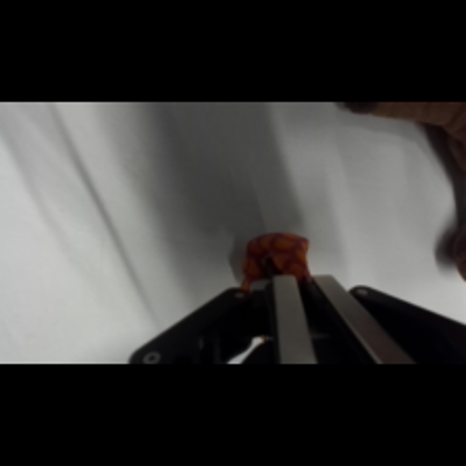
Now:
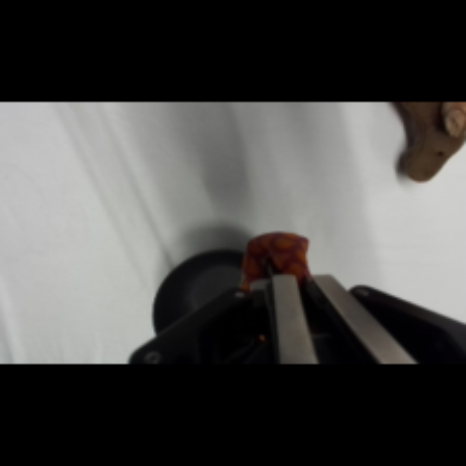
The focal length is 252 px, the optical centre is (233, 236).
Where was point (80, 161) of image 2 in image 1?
out of view
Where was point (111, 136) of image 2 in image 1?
out of view
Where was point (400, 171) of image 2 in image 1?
[448, 260]
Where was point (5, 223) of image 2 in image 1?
out of view
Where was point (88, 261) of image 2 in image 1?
out of view
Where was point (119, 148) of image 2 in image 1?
out of view
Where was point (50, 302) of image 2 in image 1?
out of view
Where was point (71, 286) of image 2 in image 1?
out of view
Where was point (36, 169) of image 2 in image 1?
out of view
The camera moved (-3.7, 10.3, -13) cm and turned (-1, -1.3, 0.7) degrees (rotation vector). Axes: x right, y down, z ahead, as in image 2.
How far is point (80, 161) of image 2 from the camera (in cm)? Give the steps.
In image 1: out of view, so can't triangulate
Estimated depth ≈ 31.7 cm
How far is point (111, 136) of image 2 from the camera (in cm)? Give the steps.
In image 1: out of view, so can't triangulate
Estimated depth ≈ 31.2 cm
